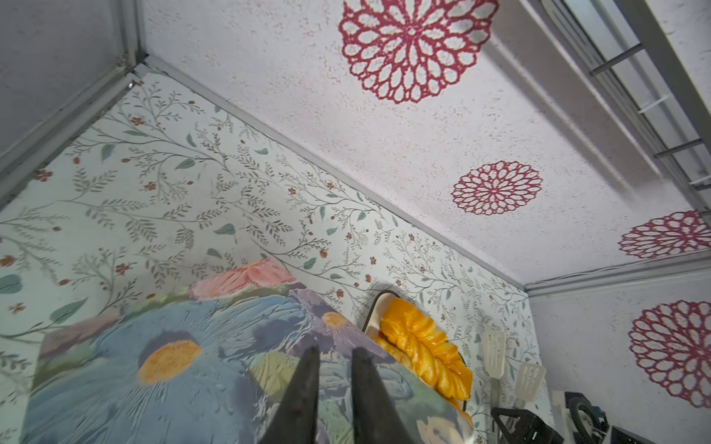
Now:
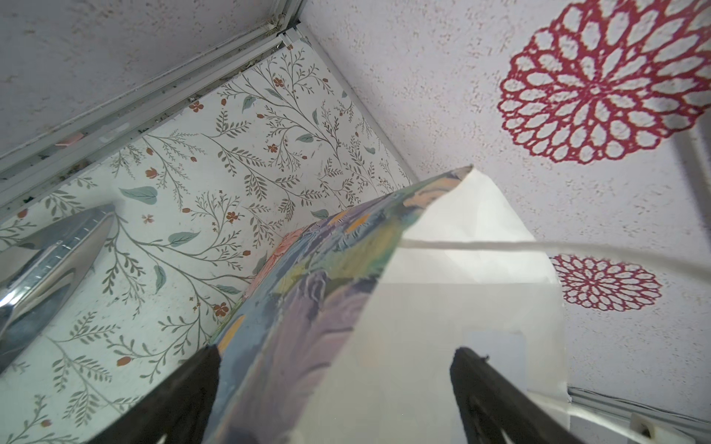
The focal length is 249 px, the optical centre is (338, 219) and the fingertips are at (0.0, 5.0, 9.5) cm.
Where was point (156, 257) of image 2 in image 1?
[40, 342]
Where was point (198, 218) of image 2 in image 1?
[81, 284]
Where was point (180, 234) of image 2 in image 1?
[63, 308]
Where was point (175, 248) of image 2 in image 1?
[62, 324]
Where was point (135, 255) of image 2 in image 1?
[12, 351]
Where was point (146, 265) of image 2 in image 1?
[29, 355]
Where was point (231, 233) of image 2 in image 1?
[126, 285]
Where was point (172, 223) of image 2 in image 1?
[49, 301]
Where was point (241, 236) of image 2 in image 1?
[139, 283]
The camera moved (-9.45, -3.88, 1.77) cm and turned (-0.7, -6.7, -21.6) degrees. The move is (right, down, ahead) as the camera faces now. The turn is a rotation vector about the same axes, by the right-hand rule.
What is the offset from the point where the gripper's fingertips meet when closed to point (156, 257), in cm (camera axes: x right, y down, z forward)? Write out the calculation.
In image 1: (40, 342)
Lens distortion: small
With the camera's turn undone = (40, 342) rotated by (0.7, 6.7, 21.6) degrees = (83, 225)
Parallax in x = 83 − 156 = -73 px
Pixels from centre = 83 − 338 = -255 px
Depth = (focal length × move right − pixels from centre × move ahead) ÷ parallax = (249 × (-9.45) − (-255) × 1.77) ÷ (-73) = (-2353.05 − (-451.35)) ÷ (-73) = -1901.7 ÷ (-73) = 26.1 cm
Right of the camera ≈ -19.1 cm
Down from the camera ≈ 3.7 cm
From the fingertips = (right, down, depth) − fingertips = (-19.1, 3.7, 26.1) − (0.0, 5.0, 9.5) = (-19.1, -1.3, 16.6) cm
If I closed now, would that point be between the fingertips? no
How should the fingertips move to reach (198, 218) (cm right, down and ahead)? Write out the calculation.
In image 1: (81, 284)
Lens distortion: small
With the camera's turn undone = (81, 284) rotated by (0.7, 6.7, 21.6) degrees = (130, 191)
Parallax in x = 130 − 198 = -68 px
Pixels from centre = 130 − 338 = -208 px
Depth = (focal length × move right − pixels from centre × move ahead) ÷ parallax = (249 × (-9.45) − (-208) × 1.77) ÷ (-68) = (-2353.05 − (-368.16)) ÷ (-68) = -1984.89 ÷ (-68) = 29.2 cm
Right of the camera = (x − centre x) × depth ÷ focal length = (198 − 338) × 29.2 ÷ 249 = -16.4 cm
Down from the camera = (y − centre y) × depth ÷ focal length = (218 − 219) × 29.2 ÷ 249 = -0.1 cm
From the fingertips = (right, down, depth) − fingertips = (-16.4, -0.1, 29.2) − (0.0, 5.0, 9.5) = (-16.4, -5.1, 19.7) cm
If I closed now, would that point be between the fingertips? no
